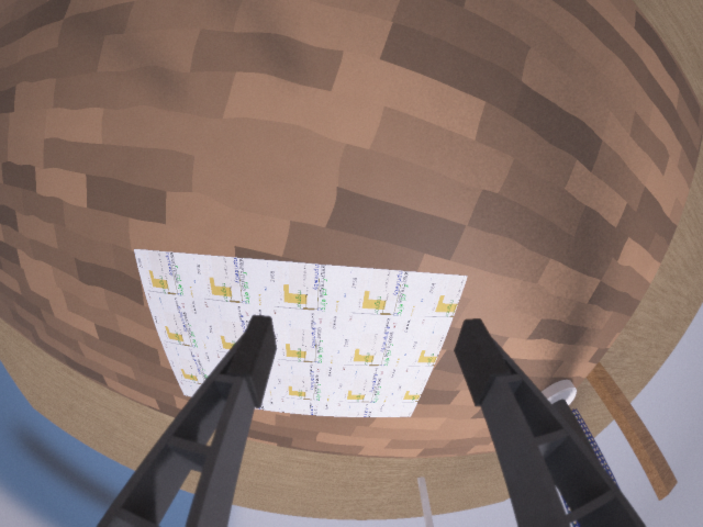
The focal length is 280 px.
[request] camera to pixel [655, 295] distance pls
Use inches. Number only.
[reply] 49.4
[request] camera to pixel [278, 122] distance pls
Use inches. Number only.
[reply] 6.6
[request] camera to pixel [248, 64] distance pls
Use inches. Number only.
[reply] 5.8
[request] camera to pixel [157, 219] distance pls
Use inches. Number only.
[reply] 7.6
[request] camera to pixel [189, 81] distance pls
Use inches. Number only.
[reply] 5.8
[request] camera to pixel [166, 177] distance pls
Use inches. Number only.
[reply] 7.0
